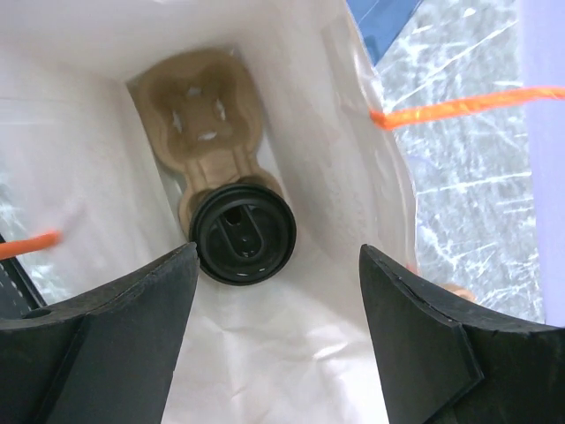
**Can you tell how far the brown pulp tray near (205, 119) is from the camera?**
368 mm from the camera.

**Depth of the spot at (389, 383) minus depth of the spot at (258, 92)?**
Approximately -229 mm.

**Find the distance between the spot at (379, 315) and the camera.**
It's about 114 mm away.

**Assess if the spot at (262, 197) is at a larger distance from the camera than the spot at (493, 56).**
No.

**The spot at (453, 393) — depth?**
It's 65 mm away.

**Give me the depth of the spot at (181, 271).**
Looks like 126 mm.

